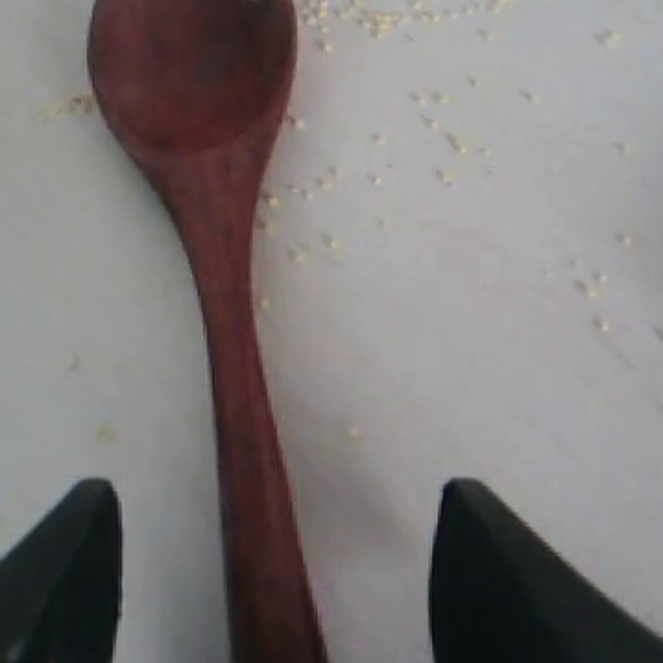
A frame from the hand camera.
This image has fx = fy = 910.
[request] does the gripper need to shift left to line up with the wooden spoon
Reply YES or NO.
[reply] YES.
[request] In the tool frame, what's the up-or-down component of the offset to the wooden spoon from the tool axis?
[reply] 5.6 centimetres up.
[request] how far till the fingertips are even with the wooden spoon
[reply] Roughly 8.0 centimetres.
